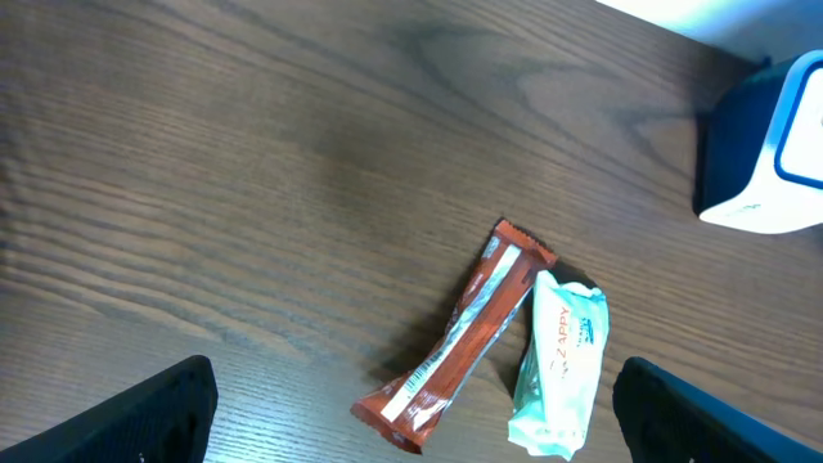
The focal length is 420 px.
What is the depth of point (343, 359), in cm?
28.7
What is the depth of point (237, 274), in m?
0.282
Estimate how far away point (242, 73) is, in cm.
30.1
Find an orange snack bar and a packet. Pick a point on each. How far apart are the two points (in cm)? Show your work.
Orange snack bar: pixel (401, 409), depth ≈ 25.4 cm
Packet: pixel (558, 378), depth ≈ 26.5 cm
Difference across the image ≈ 10.1 cm
Depth difference = 26.5 - 25.4 = 1.1 cm
Total distance = √(difference across the image² + depth difference²) = √(10.1² + 1.1²) = 10.2 cm
